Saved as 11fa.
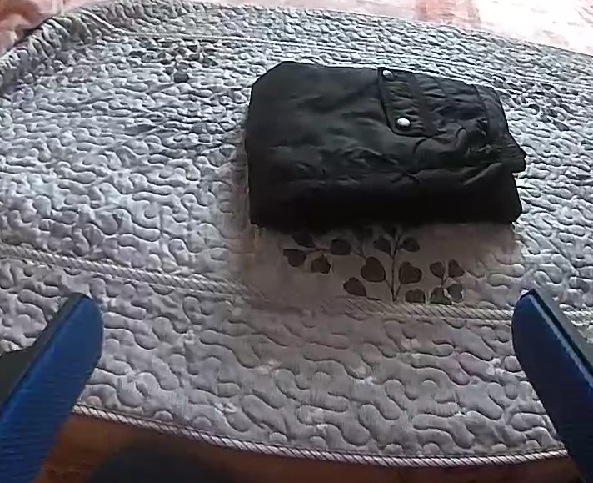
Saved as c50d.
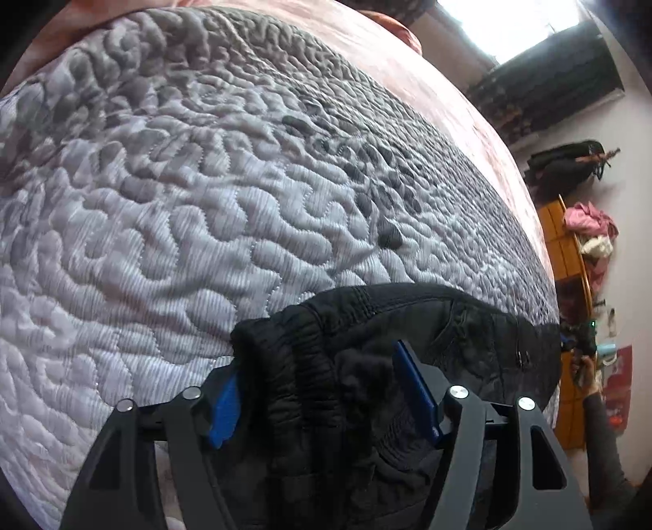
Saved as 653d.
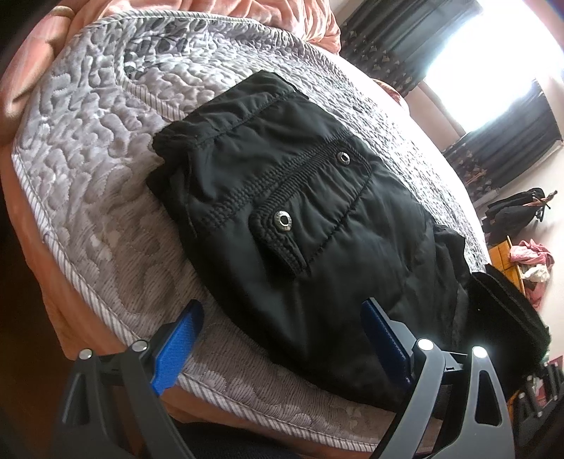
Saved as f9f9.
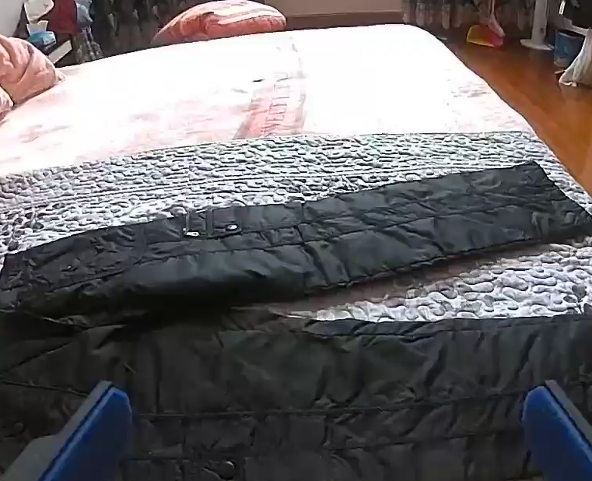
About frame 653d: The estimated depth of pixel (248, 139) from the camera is 12.6 cm.
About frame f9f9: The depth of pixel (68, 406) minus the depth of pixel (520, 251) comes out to -17.8 cm.
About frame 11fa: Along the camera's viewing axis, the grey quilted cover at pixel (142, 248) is 54.3 cm out.
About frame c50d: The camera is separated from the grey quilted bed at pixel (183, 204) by 10.7 cm.
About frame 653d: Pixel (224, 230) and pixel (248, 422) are 11.9 cm apart.
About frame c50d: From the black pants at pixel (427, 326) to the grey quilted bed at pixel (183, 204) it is 16.4 cm.
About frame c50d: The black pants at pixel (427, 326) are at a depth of 15.6 cm.
